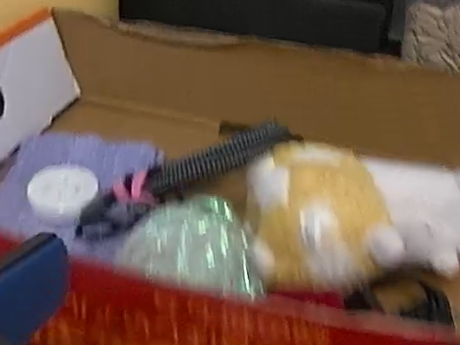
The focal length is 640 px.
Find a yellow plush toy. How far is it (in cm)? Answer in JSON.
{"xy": [316, 207], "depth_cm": 23.6}
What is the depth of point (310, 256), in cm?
23.4
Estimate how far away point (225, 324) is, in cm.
19.7
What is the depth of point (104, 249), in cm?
27.2
